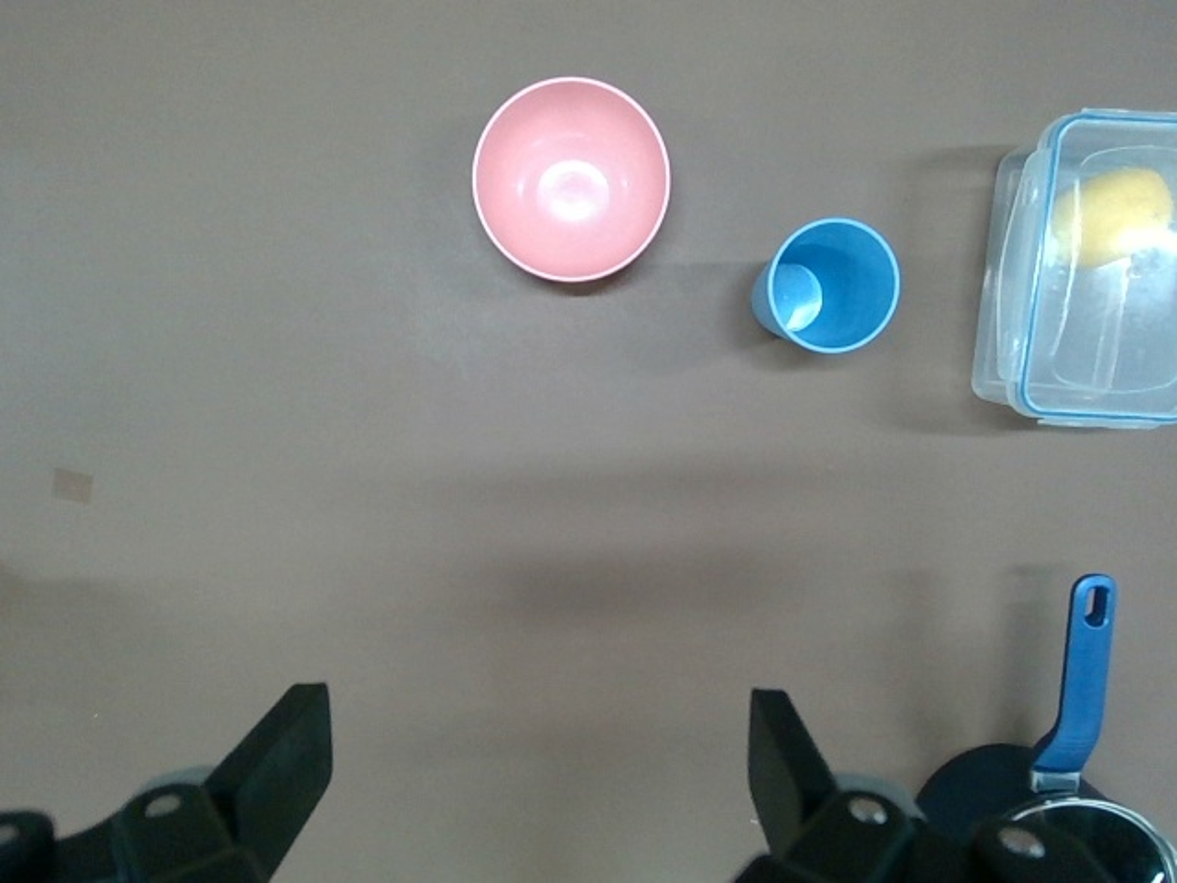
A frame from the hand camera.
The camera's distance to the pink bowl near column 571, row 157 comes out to 518 mm.
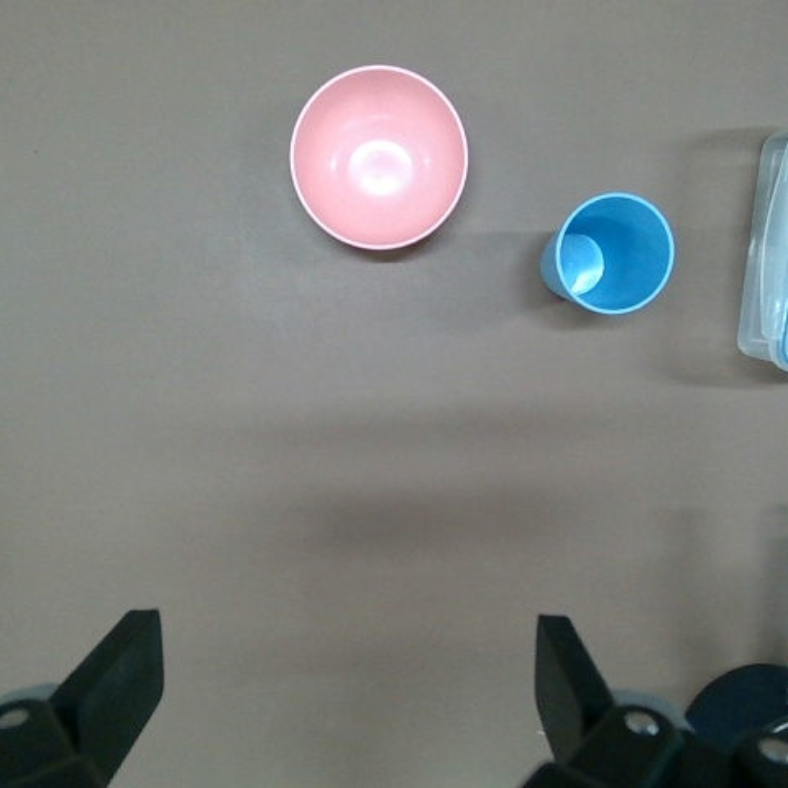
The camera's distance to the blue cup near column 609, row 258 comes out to 530 mm.
